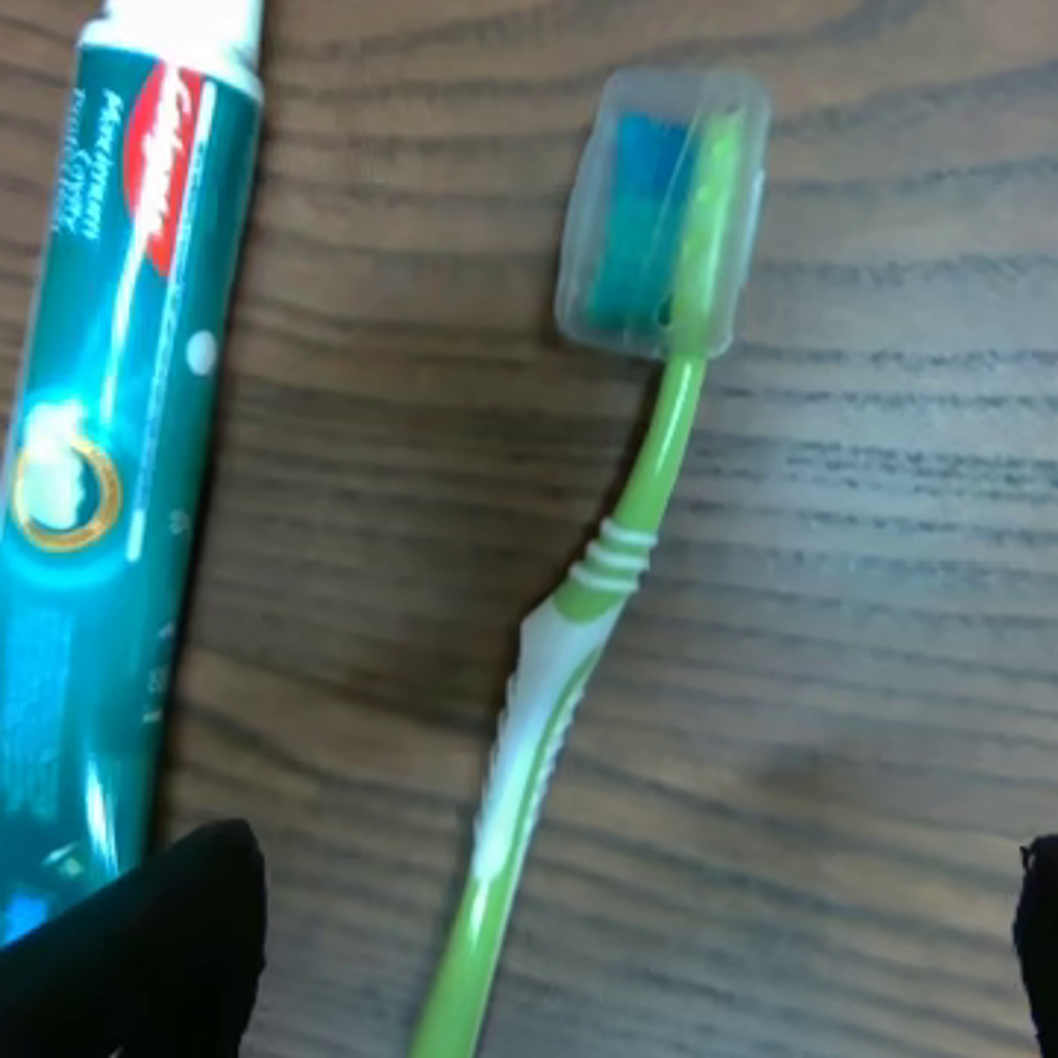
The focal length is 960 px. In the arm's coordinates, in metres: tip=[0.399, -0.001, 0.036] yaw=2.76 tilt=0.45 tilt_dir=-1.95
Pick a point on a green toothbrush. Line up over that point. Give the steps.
Green toothbrush: at (618, 556)
Where the gripper would land: (643, 764)
Error right in the picture ≈ -0.003 m
Error up in the picture ≈ 0.030 m
Picture right, in the arm's axes = (cos(yaw), sin(yaw)) = (cos(2.76), sin(2.76)) = (-0.928, 0.372)
Picture up, in the arm's axes = (-sin(yaw), cos(yaw)) = (-0.372, -0.928)
Move = error right × picture right + error up × picture up = -0.003 × (-0.928, 0.372) + 0.030 × (-0.372, -0.928) = (-0.008, -0.029) m
Target = tip + move = (0.399, -0.001) + (-0.008, -0.029) = (0.391, -0.030) m
Distance to move = √((-0.008)² + (-0.029)²) = 0.030 m
Lined up to begin with (within 0.02 m)? 0.030 ≥ 0.02, so no
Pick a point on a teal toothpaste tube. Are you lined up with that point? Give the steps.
Teal toothpaste tube: at (89, 501)
Where the gripper would land: (643, 764)
Error right in the picture ≈ -0.071 m
Error up in the picture ≈ 0.036 m
Picture right, in the arm's axes = (cos(yaw), sin(yaw)) = (cos(2.76), sin(2.76)) = (-0.928, 0.372)
Picture up, in the arm's axes = (-sin(yaw), cos(yaw)) = (-0.372, -0.928)
Move = error right × picture right + error up × picture up = -0.071 × (-0.928, 0.372) + 0.036 × (-0.372, -0.928) = (0.052, -0.060) m
Target = tip + move = (0.399, -0.001) + (0.052, -0.060) = (0.451, -0.061) m
Distance to move = √(0.052² + (-0.060)²) = 0.079 m
Lined up (within 0.02 m)? 0.079 ≥ 0.02, so no
